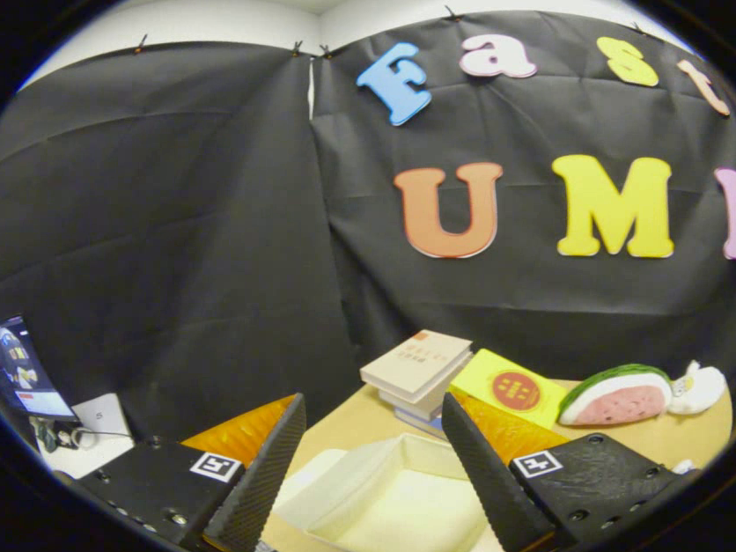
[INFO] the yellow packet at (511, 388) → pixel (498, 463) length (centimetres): 56
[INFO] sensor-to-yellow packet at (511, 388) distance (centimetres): 52
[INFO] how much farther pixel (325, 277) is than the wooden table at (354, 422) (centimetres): 40
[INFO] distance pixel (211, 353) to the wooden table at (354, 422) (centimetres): 50
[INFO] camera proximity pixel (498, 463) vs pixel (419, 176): pixel (498, 463)
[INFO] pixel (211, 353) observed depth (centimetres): 76
